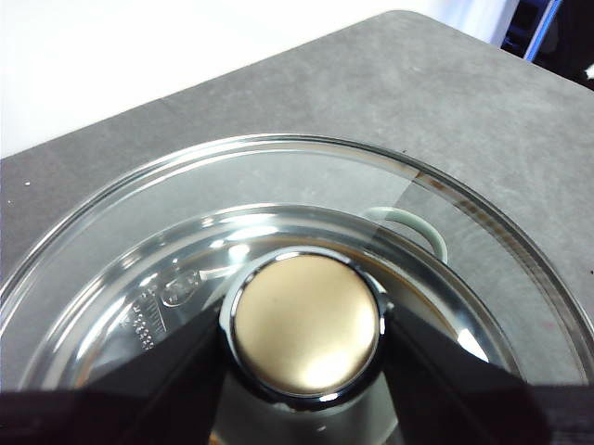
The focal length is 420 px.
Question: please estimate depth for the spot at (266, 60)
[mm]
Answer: Around 678 mm

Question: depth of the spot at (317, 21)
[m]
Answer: Around 0.719 m

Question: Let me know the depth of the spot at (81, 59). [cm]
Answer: Around 48.2 cm

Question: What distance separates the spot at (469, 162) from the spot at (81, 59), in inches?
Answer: Around 18.9 in

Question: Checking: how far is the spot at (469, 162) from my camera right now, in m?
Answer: Around 0.542 m

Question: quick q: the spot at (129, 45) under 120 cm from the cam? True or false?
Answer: True

